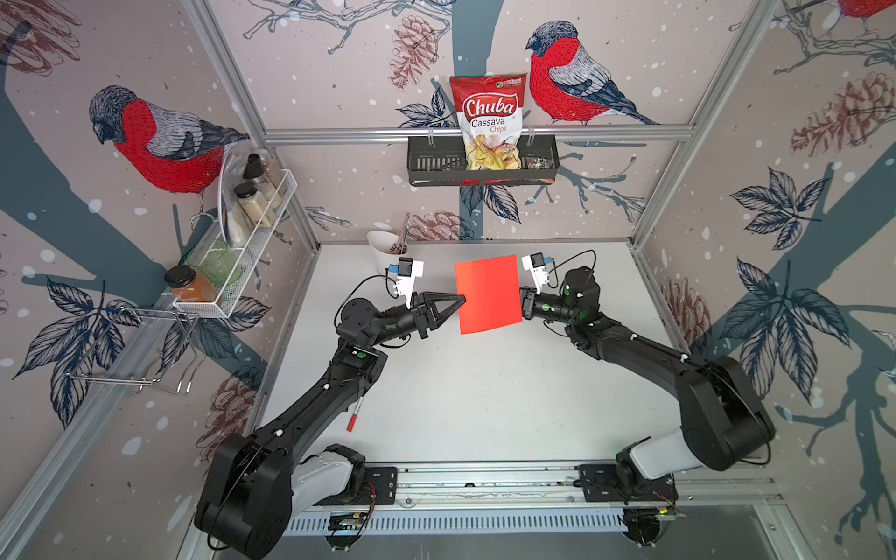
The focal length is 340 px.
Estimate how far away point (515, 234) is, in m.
1.26
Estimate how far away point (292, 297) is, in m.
1.15
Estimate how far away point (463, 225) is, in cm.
124.1
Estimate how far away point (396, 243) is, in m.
1.11
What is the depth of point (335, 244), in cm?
126.0
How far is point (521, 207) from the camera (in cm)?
120.0
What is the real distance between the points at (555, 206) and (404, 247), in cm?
54.5
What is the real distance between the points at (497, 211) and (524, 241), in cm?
15.9
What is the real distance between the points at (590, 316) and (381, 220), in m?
0.80
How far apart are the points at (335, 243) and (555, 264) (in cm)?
85.1
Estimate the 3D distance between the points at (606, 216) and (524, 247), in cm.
31.6
